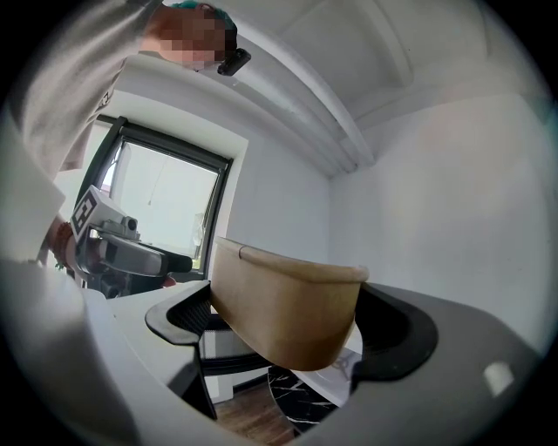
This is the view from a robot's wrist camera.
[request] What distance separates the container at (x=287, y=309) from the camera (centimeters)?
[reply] That's 5.0 centimeters.
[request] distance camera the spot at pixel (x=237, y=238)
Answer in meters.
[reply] 0.669 meters or so.
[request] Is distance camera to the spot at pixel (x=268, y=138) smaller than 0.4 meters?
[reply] No
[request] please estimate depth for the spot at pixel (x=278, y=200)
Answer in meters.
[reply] The camera is 0.909 meters from the spot at pixel (x=278, y=200).
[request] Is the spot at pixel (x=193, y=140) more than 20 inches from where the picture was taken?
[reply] Yes
